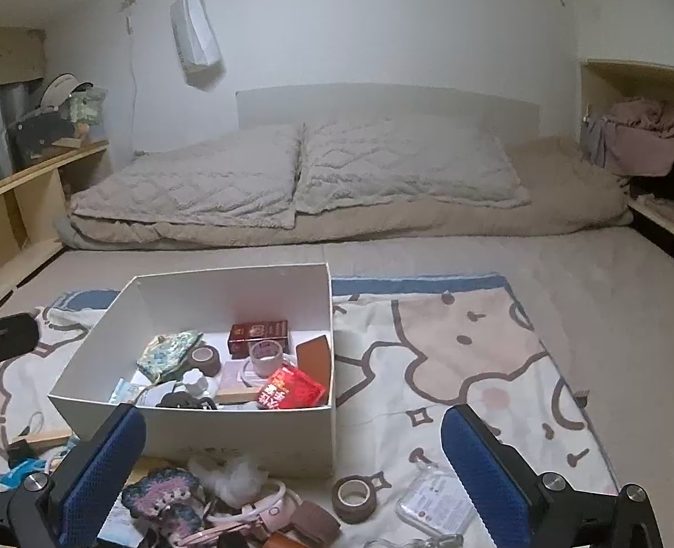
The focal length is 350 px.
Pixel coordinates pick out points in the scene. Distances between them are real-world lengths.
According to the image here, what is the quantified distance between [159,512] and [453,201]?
35.95 inches

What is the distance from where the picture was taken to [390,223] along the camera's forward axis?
35.08 inches

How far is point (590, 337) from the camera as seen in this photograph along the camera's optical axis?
1.597ft

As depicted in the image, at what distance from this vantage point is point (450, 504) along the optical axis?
26.9 cm

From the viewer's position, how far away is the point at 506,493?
6.5 centimetres

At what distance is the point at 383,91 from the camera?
1.103 m

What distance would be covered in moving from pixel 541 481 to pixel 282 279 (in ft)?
1.477

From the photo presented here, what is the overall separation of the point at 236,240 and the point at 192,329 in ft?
1.275

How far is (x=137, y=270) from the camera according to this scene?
769 mm

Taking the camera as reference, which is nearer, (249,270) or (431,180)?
(249,270)

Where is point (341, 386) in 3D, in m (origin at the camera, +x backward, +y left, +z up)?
(-0.431, -0.008, -0.144)

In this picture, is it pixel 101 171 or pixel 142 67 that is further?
pixel 101 171

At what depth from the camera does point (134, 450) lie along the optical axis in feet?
0.271

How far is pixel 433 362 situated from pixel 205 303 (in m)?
0.344

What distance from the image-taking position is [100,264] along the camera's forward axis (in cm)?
79.7

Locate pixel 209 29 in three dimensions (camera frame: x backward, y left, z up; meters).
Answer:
(-0.913, 0.393, 0.843)

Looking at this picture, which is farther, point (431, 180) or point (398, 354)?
point (431, 180)

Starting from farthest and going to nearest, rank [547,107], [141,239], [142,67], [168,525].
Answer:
[547,107]
[142,67]
[141,239]
[168,525]

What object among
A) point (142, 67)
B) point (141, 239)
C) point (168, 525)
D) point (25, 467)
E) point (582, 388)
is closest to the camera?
point (168, 525)

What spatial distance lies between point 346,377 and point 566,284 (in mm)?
544

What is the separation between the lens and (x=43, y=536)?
0.034 m

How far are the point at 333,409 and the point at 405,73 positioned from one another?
1174 mm

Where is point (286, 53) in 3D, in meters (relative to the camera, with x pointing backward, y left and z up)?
(-1.025, 0.148, 0.766)
